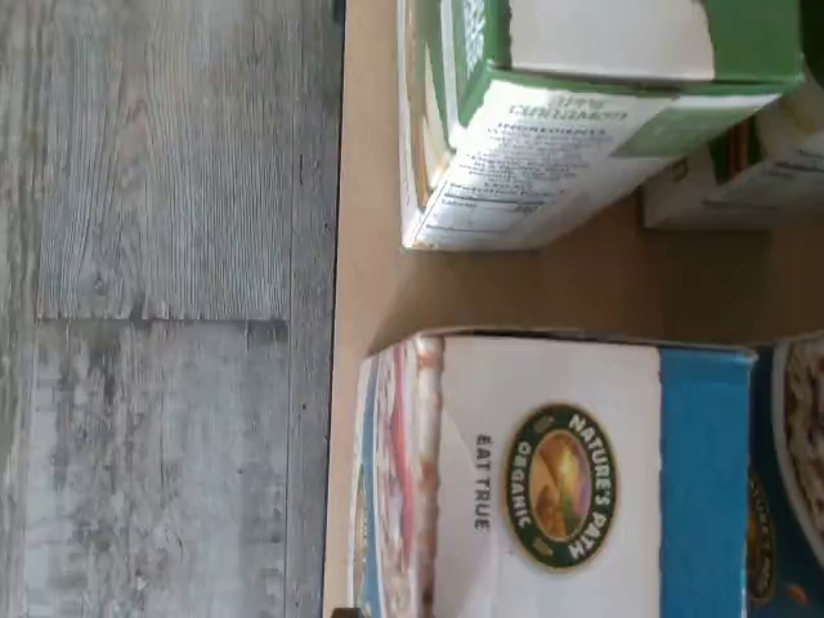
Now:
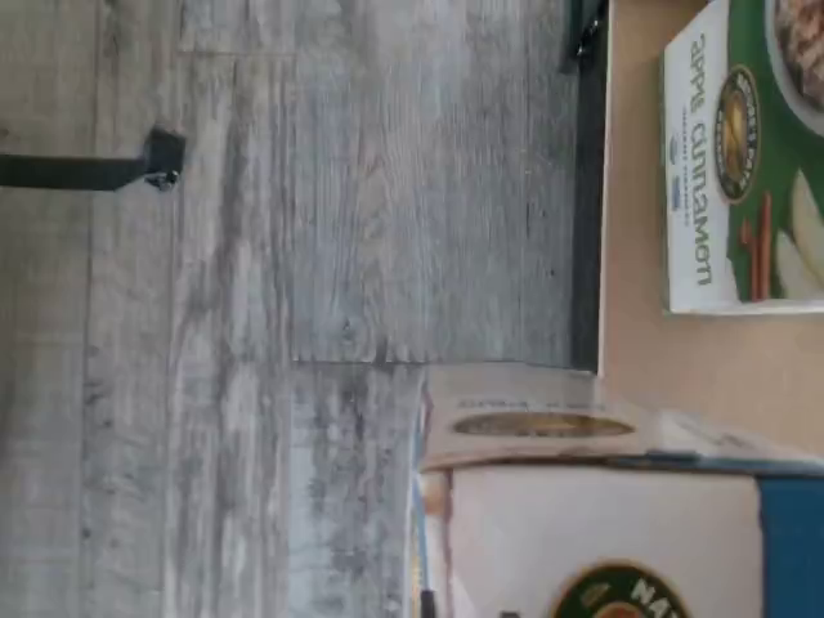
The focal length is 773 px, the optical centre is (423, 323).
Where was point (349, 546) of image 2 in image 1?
[94, 519]
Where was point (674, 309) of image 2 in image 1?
[405, 244]
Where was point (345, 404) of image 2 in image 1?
[94, 365]
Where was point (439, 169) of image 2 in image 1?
[206, 116]
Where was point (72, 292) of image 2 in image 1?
out of view
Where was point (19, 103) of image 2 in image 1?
out of view
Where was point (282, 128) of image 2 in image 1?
[37, 71]
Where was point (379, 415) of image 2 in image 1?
[132, 376]
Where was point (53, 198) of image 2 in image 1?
out of view
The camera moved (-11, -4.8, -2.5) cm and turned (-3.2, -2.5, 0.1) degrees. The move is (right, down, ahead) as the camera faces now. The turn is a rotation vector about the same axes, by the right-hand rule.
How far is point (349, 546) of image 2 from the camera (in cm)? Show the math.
Match in image 1: (94, 519)
Lens distortion: small
Corrected for the turn = (94, 519) rotated by (3.2, 2.5, -0.1) degrees = (137, 471)
Shift in x = 137 − 349 = -212 px
Pixels from centre = 137 − 423 = -286 px
Depth = (focal length × move right − pixels from centre × move ahead) / shift = (773 × (-11) − (-286) × (-2.5)) / (-212) = (-8503 − 715) / (-212) = -9218 / (-212) = 43.5 cm
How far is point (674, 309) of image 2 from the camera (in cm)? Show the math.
Match in image 1: (405, 244)
Lens distortion: small
Corrected for the turn = (405, 244) rotated by (3.2, 2.5, -0.1) degrees = (439, 200)
Shift in x = 439 − 674 = -235 px
Pixels from centre = 439 − 423 = 16 px
Depth = (focal length × move right − pixels from centre × move ahead) / shift = (773 × (-11) − 16 × (-2.5)) / (-235) = (-8503 − (-40)) / (-235) = -8463 / (-235) = 36.0 cm
